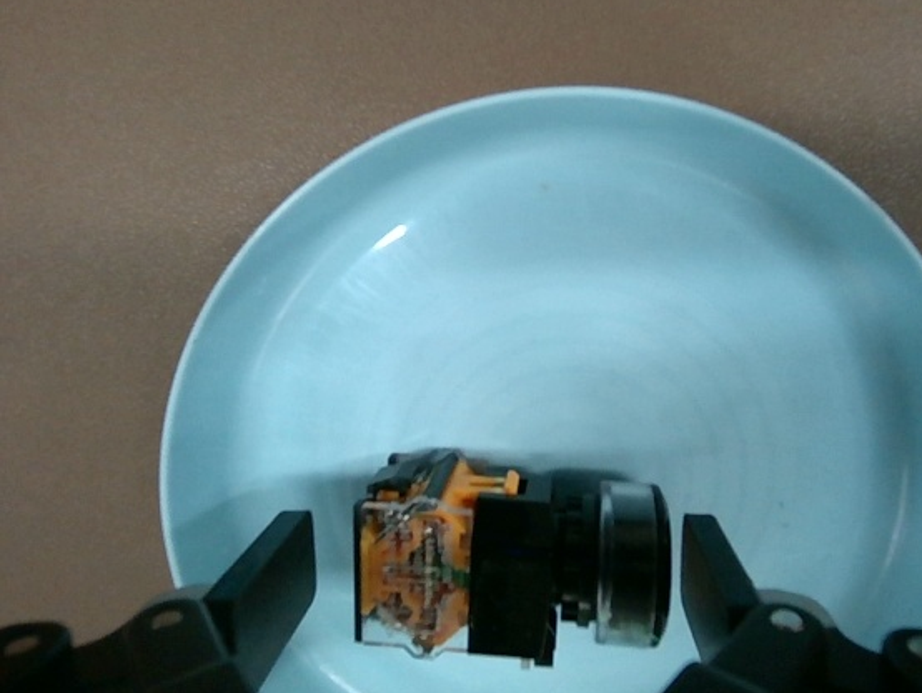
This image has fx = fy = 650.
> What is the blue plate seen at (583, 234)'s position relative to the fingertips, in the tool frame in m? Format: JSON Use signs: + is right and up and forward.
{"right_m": 0.021, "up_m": 0.080, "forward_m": -0.011}
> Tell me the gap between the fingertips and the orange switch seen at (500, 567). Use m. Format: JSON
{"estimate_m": 0.031}
